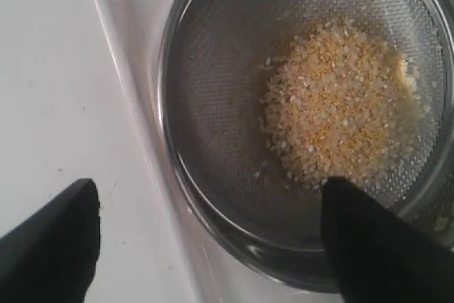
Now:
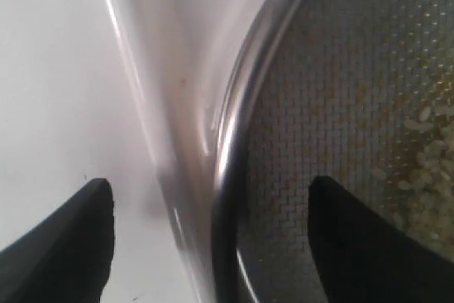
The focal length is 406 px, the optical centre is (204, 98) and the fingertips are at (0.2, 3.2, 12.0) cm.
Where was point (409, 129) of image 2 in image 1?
[261, 70]
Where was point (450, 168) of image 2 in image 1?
[283, 88]
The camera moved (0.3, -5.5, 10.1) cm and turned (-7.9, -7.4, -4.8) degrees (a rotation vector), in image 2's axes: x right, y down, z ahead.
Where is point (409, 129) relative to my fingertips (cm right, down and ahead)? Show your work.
In image 1: (261, 70)
Lens distortion: small
Without the rotation = (261, 70) rotated by (7.9, 7.4, 4.8) degrees = (322, 19)
Shift in y = 19 − 129 = -110 px
Pixels from centre = 19 − 98 = -79 px
Depth = (focal length × move down − pixels from centre × move ahead) ÷ shift = (406 × (-5.5) − (-79) × 10.1) ÷ (-110) = (-2233 − (-797.9)) ÷ (-110) = -1435.1 ÷ (-110) = 13.0 cm
Right of the camera = (x − centre x) × depth ÷ focal length = (409 − 204) × 13.0 ÷ 406 = 6.6 cm
Down from the camera = (y − centre y) × depth ÷ focal length = (129 − 98) × 13.0 ÷ 406 = 1.0 cm
Offset = (right, down, depth) − fingertips = (6.6, 1.0, 13.0) − (0.2, 3.2, 12.0) = (6.4, -2.2, 1.0) cm
Between the fingers? no
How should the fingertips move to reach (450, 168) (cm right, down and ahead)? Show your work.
In image 1: (283, 88)
Lens distortion: small
Without the rotation = (283, 88) rotated by (7.9, 7.4, 4.8) degrees = (344, 39)
Shift in y = 39 − 168 = -129 px
Pixels from centre = 39 − 98 = -59 px
Depth = (focal length × move down − pixels from centre × move ahead) ÷ shift = (406 × (-5.5) − (-59) × 10.1) ÷ (-129) = (-2233 − (-595.9)) ÷ (-129) = -1637.1 ÷ (-129) = 12.7 cm
Right of the camera ≈ 7.6 cm
Down from the camera ≈ 2.1 cm
Offset = (right, down, depth) − fingertips = (7.6, 2.1, 12.7) − (0.2, 3.2, 12.0) = (7.4, -1.1, 0.7) cm
Between the fingers? no
